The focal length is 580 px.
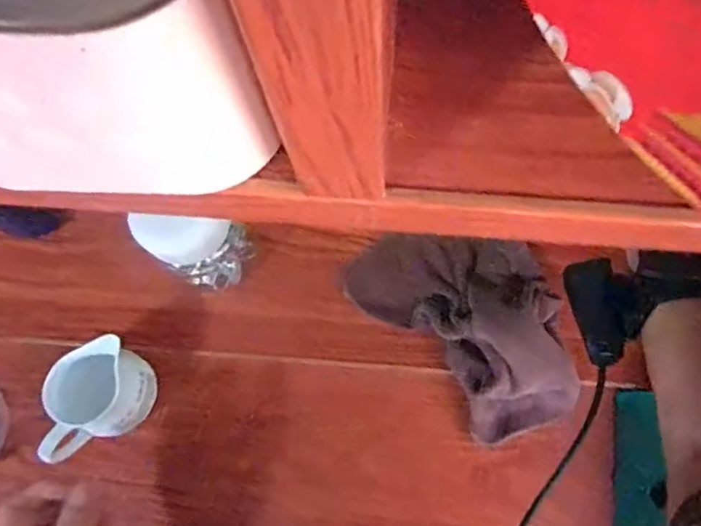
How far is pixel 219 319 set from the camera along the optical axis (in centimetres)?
52.4

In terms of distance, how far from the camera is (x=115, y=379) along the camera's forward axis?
1.504ft

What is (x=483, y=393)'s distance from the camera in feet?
1.526

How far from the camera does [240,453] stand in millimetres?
514

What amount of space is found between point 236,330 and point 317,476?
14.6 centimetres

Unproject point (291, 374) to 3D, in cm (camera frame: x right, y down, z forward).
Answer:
(-5.2, 10.0, 52.3)

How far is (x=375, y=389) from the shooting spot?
0.507 m

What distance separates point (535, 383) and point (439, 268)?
12.3cm

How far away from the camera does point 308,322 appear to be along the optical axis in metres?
0.524

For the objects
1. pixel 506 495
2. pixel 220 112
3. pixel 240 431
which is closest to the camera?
pixel 220 112

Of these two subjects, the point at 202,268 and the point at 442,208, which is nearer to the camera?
the point at 442,208

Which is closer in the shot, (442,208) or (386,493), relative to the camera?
(442,208)

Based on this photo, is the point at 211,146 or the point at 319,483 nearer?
the point at 211,146

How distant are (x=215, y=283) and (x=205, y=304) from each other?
0.020m

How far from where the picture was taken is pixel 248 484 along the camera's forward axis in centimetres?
50.9

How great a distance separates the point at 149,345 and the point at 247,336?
0.083 metres

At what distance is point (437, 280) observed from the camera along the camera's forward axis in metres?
0.494

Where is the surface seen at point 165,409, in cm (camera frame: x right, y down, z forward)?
(-15.8, 12.6, 51.2)

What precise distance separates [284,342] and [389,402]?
4.22 inches

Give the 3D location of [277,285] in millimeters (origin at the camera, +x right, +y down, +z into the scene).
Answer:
(-64, 20, 524)

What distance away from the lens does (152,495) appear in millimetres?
499

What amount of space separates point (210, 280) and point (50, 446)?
6.80 inches

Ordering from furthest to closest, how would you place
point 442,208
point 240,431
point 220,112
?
point 240,431 > point 442,208 > point 220,112
